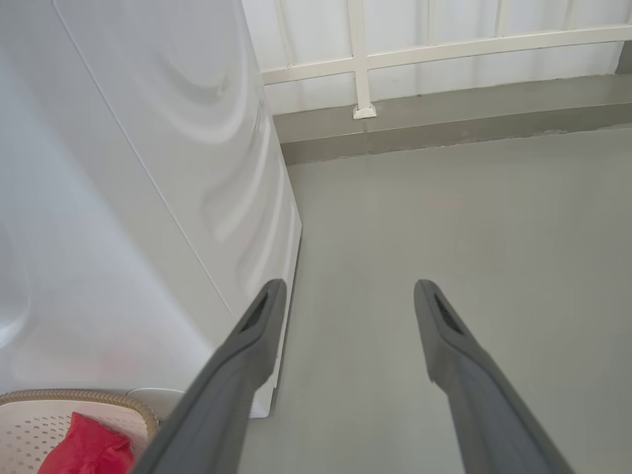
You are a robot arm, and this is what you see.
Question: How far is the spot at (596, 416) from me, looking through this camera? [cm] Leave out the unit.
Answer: 36.3

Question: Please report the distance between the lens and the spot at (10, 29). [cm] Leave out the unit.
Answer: 15.5

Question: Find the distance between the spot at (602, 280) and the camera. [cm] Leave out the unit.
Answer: 49.5

